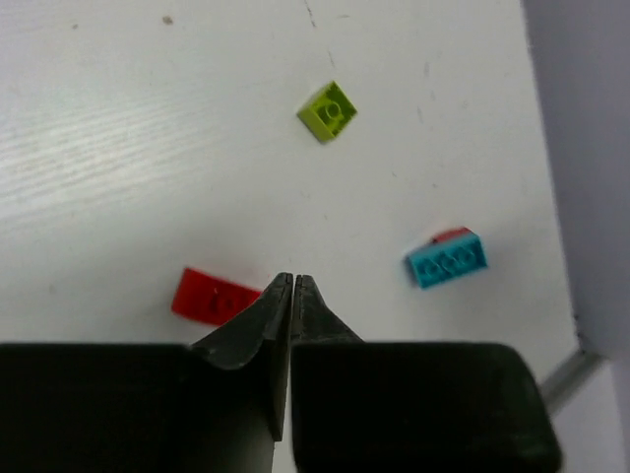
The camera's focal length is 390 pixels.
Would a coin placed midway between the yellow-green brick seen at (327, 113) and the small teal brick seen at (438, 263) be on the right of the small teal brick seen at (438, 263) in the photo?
no
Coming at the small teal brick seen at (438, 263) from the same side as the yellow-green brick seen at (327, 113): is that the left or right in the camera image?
left
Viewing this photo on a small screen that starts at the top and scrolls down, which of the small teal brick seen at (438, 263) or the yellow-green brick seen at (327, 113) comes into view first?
the yellow-green brick
